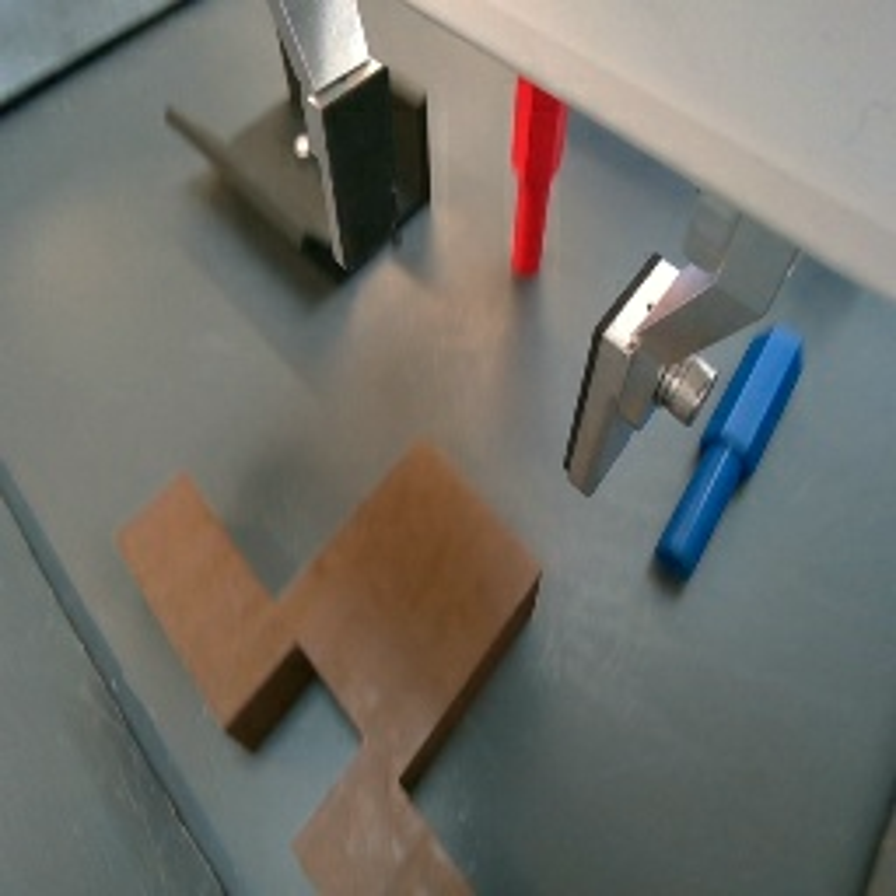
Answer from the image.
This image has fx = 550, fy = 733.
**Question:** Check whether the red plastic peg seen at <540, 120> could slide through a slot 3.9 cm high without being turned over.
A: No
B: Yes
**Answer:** A

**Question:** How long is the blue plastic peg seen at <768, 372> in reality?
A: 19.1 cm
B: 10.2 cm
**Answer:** B

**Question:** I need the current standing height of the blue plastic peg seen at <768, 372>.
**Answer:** 2.1 cm.

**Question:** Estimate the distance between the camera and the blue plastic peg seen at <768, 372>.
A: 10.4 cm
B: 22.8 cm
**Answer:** B

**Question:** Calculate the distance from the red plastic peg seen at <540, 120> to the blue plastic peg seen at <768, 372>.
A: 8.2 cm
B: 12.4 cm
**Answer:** B

